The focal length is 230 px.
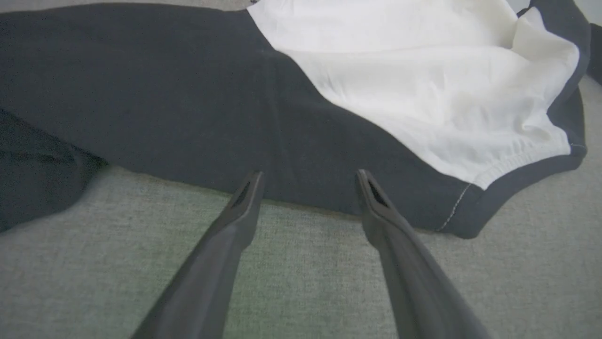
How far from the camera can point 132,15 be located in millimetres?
162

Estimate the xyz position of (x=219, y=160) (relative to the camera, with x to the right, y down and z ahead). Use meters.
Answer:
(-0.045, 0.000, 0.134)

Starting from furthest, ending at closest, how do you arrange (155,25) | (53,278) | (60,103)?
(155,25)
(60,103)
(53,278)

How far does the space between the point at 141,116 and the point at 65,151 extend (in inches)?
1.69

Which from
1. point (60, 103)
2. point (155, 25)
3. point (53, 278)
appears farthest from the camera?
point (155, 25)

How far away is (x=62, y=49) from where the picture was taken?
0.145 metres

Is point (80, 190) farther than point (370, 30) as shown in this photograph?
No

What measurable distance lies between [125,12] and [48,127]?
97 mm

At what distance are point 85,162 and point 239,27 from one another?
0.135 metres

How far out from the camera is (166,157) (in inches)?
5.21

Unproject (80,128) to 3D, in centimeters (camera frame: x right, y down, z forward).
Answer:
(-12.4, -1.8, 12.8)

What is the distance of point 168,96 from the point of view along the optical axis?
0.145 meters

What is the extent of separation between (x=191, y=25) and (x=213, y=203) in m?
0.133

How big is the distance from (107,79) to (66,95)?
24 millimetres

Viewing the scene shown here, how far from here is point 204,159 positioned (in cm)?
13.4

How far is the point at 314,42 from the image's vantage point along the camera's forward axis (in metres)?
0.182

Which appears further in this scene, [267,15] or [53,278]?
[267,15]

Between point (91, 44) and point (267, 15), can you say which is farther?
point (267, 15)

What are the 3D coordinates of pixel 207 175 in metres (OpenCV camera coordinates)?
(-0.051, 0.008, 0.131)

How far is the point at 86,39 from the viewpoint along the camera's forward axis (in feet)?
0.498

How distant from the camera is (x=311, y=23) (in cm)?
18.8

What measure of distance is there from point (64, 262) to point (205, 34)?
0.159 m

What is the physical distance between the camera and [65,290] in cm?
10.1
